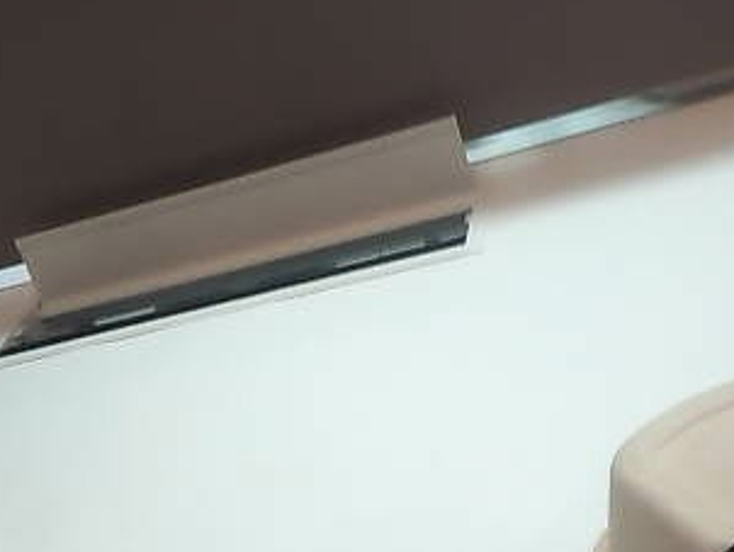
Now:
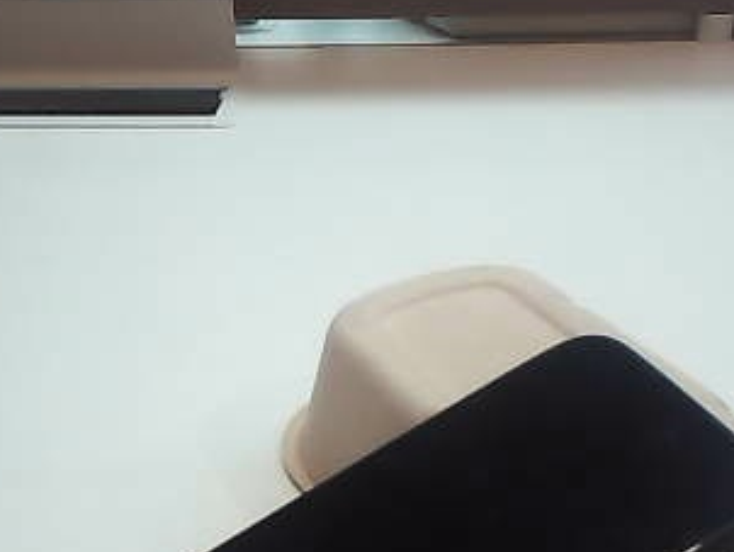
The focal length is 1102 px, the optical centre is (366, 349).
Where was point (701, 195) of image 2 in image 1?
out of view
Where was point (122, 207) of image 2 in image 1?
[405, 357]
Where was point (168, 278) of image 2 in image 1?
[459, 420]
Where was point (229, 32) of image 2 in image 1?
[461, 157]
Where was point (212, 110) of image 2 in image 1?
[461, 239]
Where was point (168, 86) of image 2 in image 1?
[417, 220]
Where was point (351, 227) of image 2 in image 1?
[611, 334]
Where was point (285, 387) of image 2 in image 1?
[583, 514]
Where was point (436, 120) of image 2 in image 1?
[671, 198]
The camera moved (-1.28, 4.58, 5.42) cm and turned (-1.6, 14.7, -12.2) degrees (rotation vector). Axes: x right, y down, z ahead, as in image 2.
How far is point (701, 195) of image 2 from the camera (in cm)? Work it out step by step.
Match in image 1: out of view, so can't triangulate
Depth ≈ 54.9 cm
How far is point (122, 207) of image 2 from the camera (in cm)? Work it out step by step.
Match in image 1: (405, 357)
Lens distortion: small
Without the rotation = (405, 357) rotated by (1.6, -14.7, 12.2) degrees = (121, 304)
Shift in y = 304 - 207 = 97 px
Pixels from centre = 304 - 349 = -45 px
Depth = (focal length * move down - pixels from centre * move ahead) / shift = (1102 * 4.58 - (-45) * 5.42) / 97 = (5047.16 - (-243.9)) / 97 = 5291.06 / 97 = 54.5 cm
